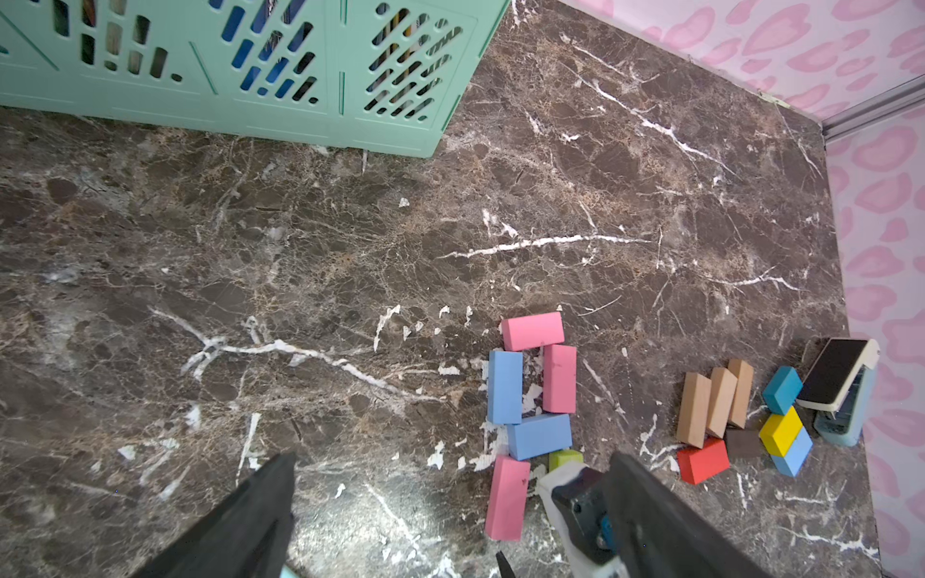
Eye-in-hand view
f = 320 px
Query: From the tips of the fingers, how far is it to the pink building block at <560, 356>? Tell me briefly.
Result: Roughly 24.7 cm.
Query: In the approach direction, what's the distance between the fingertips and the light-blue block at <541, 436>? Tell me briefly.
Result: 14.6 cm ahead.
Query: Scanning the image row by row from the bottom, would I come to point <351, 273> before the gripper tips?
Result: No.
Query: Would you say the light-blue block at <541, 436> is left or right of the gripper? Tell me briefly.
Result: Right, no doubt.
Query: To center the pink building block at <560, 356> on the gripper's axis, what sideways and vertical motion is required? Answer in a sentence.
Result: It's 10.7 cm right and 11.1 cm down.
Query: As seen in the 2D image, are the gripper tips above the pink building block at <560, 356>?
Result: No.
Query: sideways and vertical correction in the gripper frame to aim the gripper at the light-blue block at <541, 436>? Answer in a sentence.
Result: Move the gripper 8.2 cm right and 16.1 cm down.
